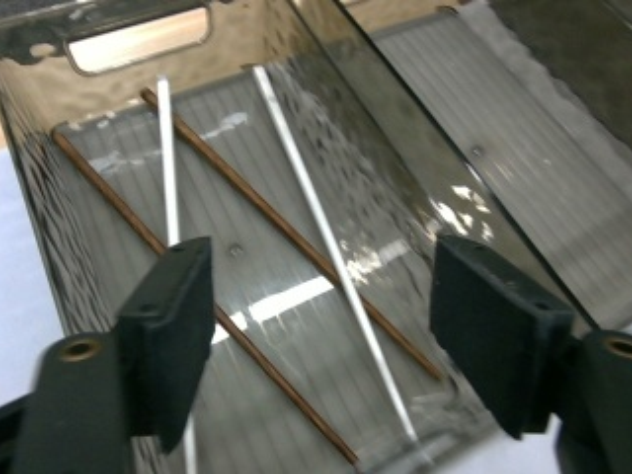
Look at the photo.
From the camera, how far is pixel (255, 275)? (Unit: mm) 240 millimeters from the camera.
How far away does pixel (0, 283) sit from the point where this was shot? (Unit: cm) About 22.2 centimeters.
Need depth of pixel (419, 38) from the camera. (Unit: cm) Estimated at 34.0 centimeters.
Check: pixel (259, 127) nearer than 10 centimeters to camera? No
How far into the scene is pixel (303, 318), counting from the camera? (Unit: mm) 234 millimeters.
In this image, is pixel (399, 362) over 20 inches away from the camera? No
